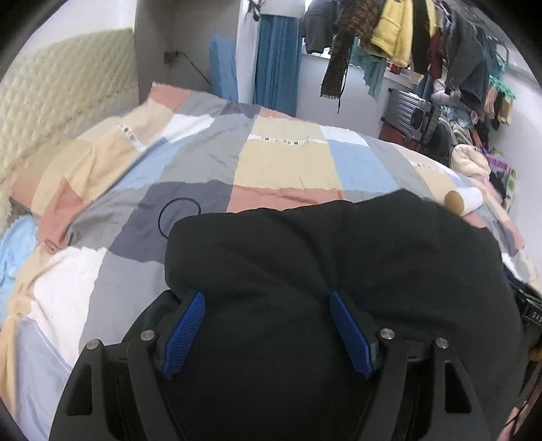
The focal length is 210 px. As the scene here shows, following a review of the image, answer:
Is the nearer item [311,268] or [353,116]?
[311,268]

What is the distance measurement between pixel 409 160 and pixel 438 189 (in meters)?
0.181

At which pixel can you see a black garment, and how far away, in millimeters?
[339, 271], 139 millimeters

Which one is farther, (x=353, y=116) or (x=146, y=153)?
(x=353, y=116)

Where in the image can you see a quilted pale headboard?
(64, 102)

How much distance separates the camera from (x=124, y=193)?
33.4 centimetres

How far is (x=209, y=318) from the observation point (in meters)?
0.118

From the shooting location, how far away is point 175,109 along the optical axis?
59.0 centimetres

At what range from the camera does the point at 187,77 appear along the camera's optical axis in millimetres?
969

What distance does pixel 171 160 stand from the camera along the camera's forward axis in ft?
1.404

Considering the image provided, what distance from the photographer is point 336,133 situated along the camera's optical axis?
0.657 m

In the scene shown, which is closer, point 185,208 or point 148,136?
point 185,208

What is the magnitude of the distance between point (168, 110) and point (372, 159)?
68.9 cm

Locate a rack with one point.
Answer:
[506,55]

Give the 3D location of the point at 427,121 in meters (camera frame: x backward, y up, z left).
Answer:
(-1.194, 0.989, -1.372)

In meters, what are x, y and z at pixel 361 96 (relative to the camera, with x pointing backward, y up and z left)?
(-1.651, 1.460, -0.969)

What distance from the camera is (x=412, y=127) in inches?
51.57

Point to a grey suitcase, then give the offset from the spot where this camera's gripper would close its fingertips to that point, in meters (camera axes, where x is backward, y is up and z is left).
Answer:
(415, 114), offset (-1.088, 1.086, -1.264)

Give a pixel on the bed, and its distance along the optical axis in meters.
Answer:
(278, 159), 0.470 meters

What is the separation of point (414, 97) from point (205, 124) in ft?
5.899

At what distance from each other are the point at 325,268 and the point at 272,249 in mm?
38

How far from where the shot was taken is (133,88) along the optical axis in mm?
654
